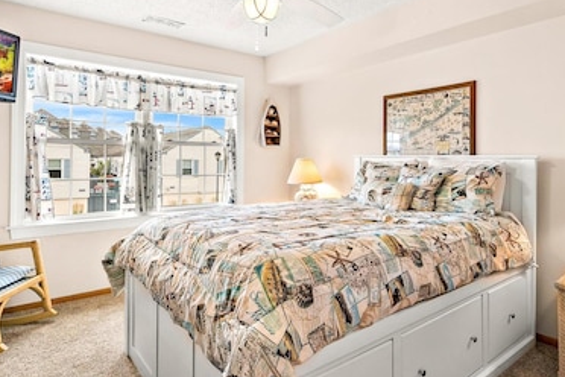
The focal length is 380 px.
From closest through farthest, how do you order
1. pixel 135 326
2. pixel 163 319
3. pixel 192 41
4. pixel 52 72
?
pixel 163 319 → pixel 135 326 → pixel 52 72 → pixel 192 41

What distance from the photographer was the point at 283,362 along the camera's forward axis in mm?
1317

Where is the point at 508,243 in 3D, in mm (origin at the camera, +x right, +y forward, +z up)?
(1453, 2412, -346)

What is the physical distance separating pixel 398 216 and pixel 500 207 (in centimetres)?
80

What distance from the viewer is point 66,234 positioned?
3.76 m

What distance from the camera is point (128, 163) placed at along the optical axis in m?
4.14

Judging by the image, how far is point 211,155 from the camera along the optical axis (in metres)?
4.76

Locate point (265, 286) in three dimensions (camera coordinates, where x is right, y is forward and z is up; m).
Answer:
(-0.06, 1.43, -0.35)

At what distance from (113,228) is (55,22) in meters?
2.01

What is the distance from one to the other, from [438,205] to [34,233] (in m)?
3.46

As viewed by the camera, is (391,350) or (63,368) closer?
(391,350)

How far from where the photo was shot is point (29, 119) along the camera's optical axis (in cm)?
358

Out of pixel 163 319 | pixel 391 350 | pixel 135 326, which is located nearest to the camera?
pixel 391 350

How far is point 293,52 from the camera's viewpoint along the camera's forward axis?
14.5ft

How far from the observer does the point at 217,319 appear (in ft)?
4.91

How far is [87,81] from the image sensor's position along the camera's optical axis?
379 cm

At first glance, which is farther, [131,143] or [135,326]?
[131,143]

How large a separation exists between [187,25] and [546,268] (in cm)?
375

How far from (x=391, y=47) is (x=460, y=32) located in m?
0.63

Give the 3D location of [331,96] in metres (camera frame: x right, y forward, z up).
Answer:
(0.61, 4.55, 1.13)

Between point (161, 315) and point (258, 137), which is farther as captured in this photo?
point (258, 137)

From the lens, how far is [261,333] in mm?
1336

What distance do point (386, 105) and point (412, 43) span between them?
2.52ft
